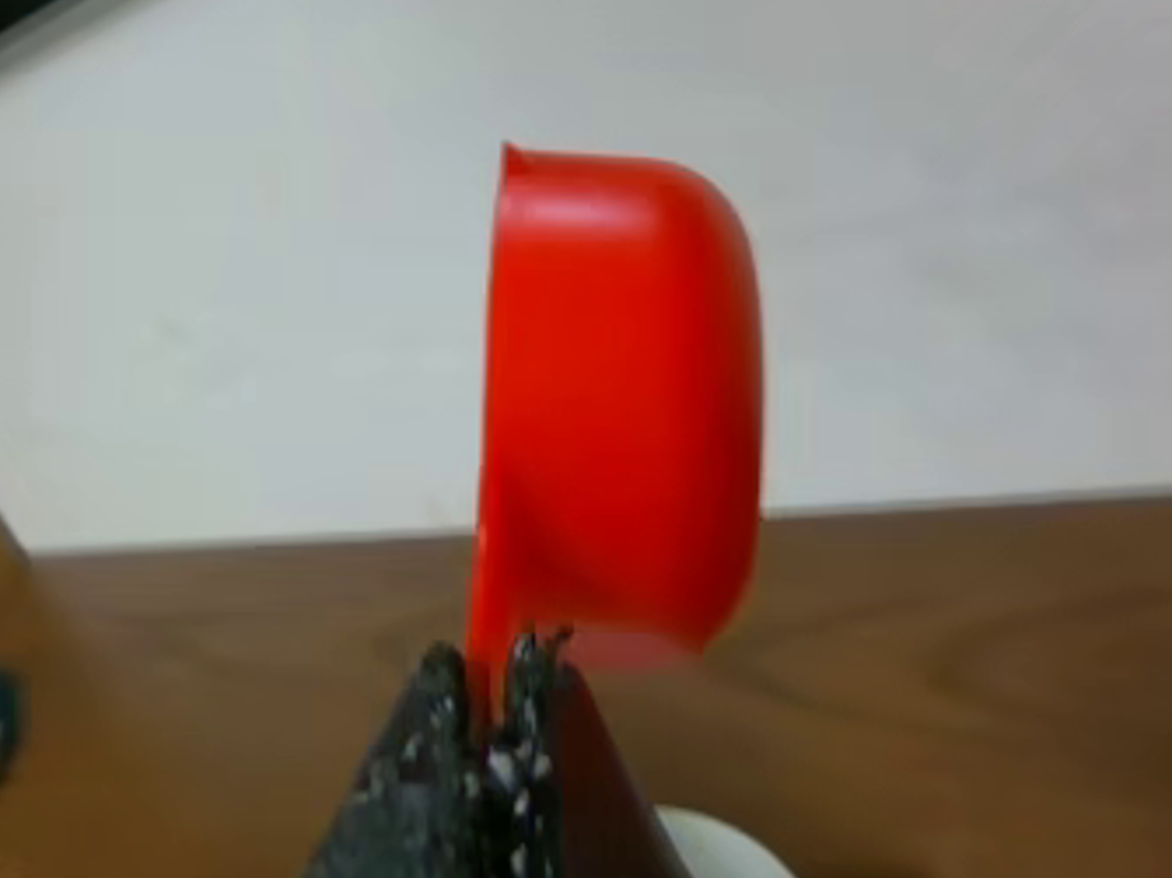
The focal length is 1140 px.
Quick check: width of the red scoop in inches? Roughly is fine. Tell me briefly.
1 inch
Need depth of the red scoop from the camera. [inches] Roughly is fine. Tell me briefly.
4 inches.
